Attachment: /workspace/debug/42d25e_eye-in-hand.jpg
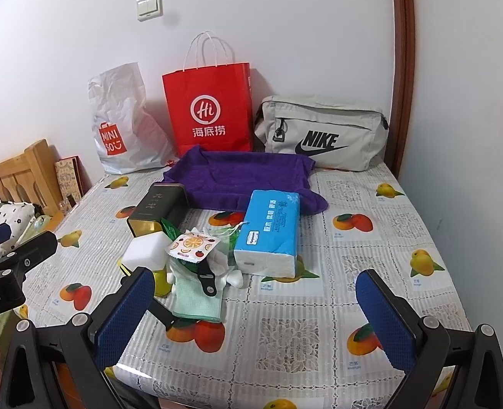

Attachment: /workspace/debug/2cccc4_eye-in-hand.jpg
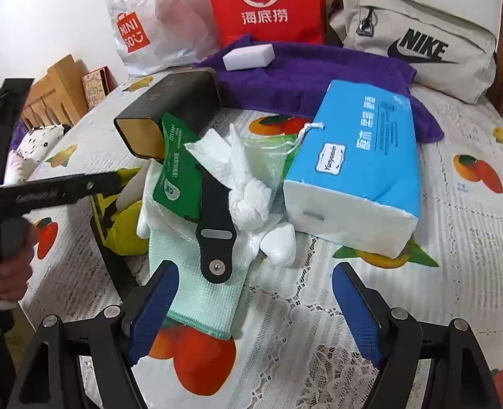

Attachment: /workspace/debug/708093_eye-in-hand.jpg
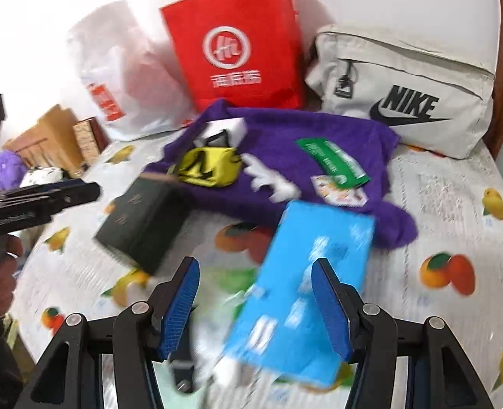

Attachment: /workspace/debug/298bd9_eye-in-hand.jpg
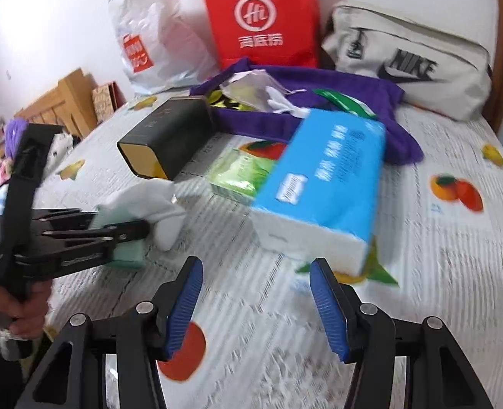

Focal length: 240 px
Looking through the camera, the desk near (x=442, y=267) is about 156 millimeters away.
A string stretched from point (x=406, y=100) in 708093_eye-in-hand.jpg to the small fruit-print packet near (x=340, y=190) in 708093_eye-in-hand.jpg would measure 187 millimeters.
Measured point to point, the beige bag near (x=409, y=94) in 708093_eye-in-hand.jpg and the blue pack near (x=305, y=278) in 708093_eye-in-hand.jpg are 312 millimeters apart.
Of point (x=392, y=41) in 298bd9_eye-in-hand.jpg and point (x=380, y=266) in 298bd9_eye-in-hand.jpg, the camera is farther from point (x=392, y=41) in 298bd9_eye-in-hand.jpg.
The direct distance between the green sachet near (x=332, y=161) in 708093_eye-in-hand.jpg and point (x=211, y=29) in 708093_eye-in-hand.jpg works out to 306 millimeters.
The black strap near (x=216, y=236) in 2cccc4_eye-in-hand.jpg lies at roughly 157 millimeters from the camera.
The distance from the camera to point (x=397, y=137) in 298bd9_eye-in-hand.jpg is 235 millimeters.
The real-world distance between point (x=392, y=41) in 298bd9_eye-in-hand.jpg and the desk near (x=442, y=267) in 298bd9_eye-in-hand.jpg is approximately 376 millimeters.
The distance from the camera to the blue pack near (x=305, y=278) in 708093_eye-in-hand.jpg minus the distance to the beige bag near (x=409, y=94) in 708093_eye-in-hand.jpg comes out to -94 millimeters.
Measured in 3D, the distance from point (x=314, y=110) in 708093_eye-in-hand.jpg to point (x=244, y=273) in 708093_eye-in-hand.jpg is 370 millimeters.
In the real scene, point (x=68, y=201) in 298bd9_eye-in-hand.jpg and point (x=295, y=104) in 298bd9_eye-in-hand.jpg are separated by 414 millimeters, point to point.
